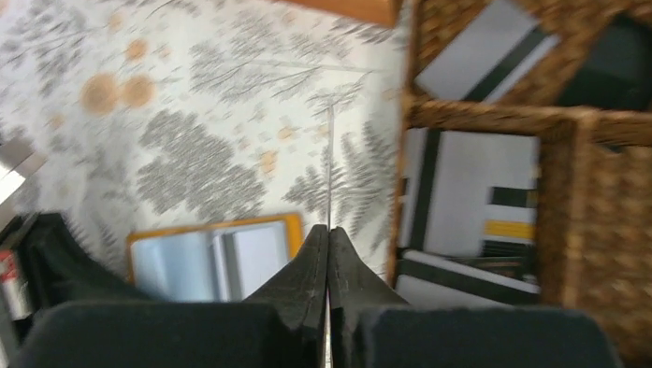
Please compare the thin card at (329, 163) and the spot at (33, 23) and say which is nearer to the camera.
The thin card at (329, 163).
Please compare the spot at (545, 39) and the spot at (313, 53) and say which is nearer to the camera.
The spot at (545, 39).
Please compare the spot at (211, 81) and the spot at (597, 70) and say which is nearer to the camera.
The spot at (597, 70).
